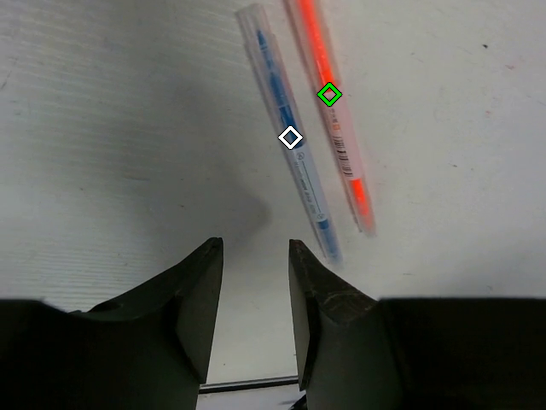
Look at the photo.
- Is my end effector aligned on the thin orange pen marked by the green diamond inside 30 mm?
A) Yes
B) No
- B) No
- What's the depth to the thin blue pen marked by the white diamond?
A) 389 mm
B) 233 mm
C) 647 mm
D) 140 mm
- D) 140 mm
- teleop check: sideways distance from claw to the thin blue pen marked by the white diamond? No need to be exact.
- Right: 15 mm.
